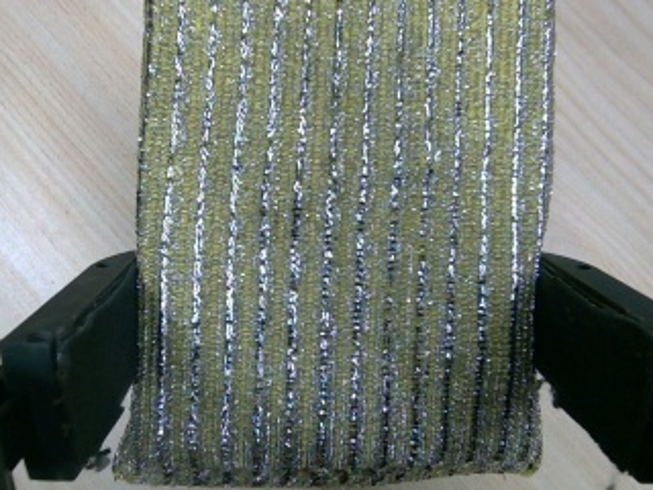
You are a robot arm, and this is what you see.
distance from camera to the spot at [15, 125]?
Roughly 0.150 metres.
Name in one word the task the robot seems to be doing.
Grasping
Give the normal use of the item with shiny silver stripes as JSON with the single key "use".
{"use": "scrubbing and cleaning dishes or surfaces"}
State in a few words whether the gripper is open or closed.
Open, with an item between its fingers
